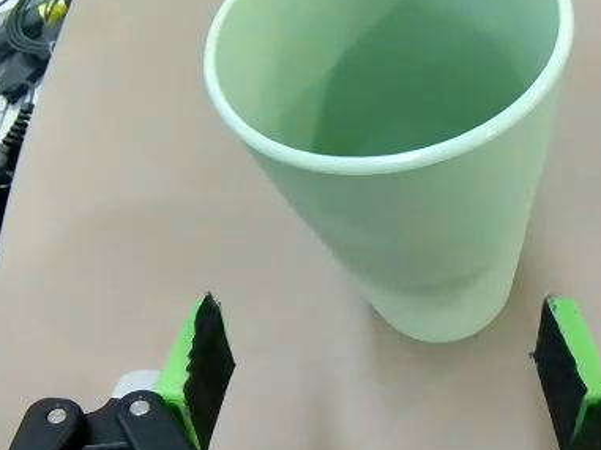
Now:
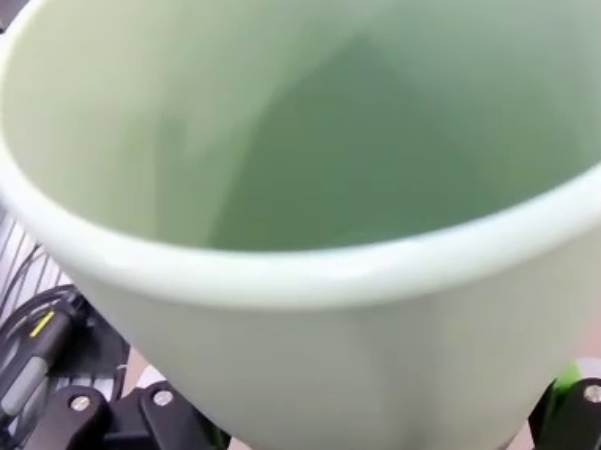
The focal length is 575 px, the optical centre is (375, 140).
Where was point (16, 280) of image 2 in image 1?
out of view
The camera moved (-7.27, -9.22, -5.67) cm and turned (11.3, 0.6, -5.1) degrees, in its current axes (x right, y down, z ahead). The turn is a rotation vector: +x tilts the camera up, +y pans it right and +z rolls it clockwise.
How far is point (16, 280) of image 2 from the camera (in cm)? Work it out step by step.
Match in image 1: out of view, so can't triangulate
Estimated depth ≈ 63.0 cm
